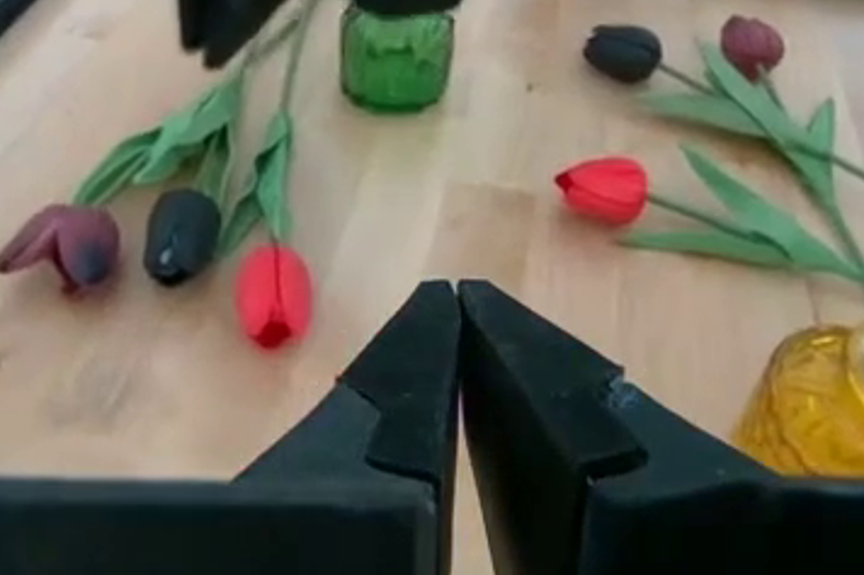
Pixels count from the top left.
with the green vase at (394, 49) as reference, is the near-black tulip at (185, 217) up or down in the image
down
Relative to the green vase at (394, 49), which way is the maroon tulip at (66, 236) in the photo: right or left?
left
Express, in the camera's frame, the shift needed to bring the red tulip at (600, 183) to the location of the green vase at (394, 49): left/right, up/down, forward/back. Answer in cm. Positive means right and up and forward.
-10.5, 7.6, 4.3
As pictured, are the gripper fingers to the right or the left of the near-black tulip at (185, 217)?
right
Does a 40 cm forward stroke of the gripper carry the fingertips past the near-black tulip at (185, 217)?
yes
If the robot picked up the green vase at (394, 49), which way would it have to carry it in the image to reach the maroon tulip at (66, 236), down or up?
down
